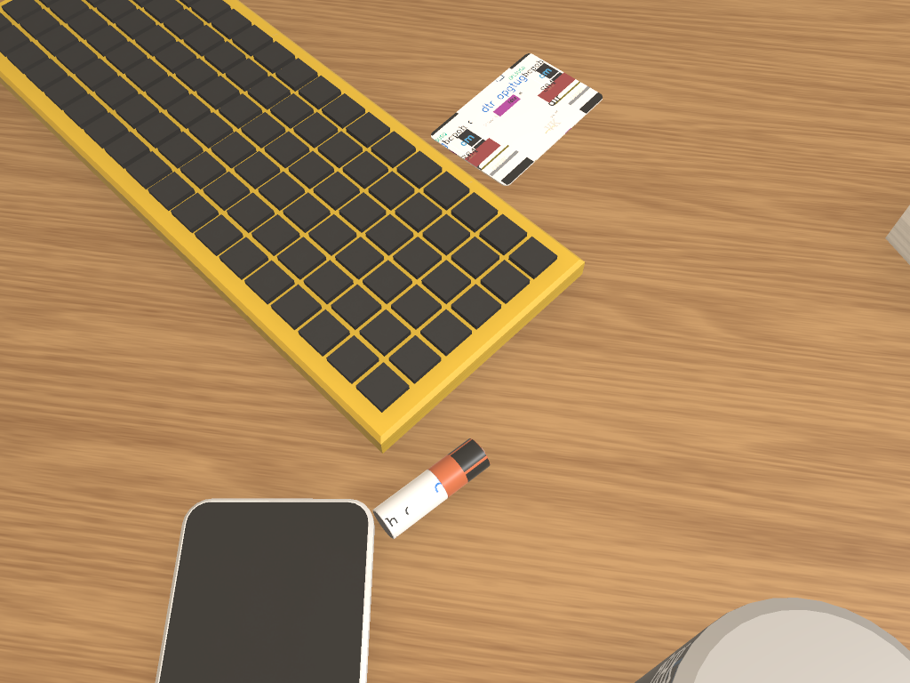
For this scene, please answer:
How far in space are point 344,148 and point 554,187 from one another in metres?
0.109

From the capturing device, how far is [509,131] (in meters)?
0.446

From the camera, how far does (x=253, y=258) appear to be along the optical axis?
15.10 inches

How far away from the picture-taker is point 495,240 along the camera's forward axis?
0.389 m

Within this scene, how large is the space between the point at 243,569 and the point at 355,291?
0.129 m

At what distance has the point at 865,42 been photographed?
1.581ft

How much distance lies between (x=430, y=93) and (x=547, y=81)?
0.217 ft

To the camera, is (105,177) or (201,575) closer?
(201,575)

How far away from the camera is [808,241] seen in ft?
1.345

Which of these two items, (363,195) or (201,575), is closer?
(201,575)

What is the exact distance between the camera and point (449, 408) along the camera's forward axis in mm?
364

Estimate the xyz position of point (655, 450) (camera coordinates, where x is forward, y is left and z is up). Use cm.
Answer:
(35.4, -8.6, -4.7)

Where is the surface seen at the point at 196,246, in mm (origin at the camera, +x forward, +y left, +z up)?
(391, 122, 45)

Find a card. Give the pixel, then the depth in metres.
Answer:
[516, 118], 0.450 metres

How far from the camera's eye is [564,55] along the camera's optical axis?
476mm

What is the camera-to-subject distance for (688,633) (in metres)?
0.317

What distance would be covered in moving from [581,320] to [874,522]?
148 mm

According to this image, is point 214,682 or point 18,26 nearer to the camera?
point 214,682
